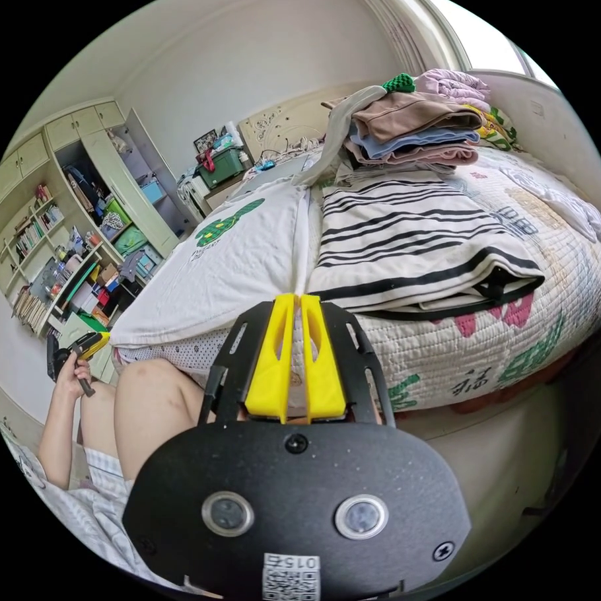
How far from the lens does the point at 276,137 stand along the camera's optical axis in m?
2.005

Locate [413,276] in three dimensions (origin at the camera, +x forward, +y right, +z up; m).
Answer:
(0.203, 0.139, 0.029)

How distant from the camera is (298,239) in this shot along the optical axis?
339 mm

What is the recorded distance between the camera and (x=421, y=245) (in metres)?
0.235

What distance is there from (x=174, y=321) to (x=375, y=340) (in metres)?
0.356

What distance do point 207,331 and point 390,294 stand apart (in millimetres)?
269

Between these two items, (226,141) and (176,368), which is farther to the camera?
(226,141)

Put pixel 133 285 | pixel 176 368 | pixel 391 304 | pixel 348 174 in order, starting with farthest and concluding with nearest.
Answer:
pixel 133 285 > pixel 348 174 > pixel 176 368 > pixel 391 304

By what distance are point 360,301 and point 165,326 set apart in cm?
36.6

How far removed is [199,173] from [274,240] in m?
2.767

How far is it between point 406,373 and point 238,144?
3.053 metres

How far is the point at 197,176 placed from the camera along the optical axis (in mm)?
2042

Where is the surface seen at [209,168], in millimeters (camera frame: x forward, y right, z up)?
(1966, -1243, 1805)

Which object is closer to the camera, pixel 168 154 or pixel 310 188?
pixel 310 188

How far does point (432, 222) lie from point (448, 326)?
183 mm

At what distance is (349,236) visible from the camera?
1.024 ft

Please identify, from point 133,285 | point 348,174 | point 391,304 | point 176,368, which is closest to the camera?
point 391,304

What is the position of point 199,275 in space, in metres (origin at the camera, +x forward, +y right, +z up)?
(0.408, -0.247, 0.062)

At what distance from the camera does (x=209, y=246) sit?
527 mm

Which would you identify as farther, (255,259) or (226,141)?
(226,141)

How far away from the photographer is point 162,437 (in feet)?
0.586

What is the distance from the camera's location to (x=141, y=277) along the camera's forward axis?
6.513 feet

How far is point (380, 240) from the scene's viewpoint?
0.277 m
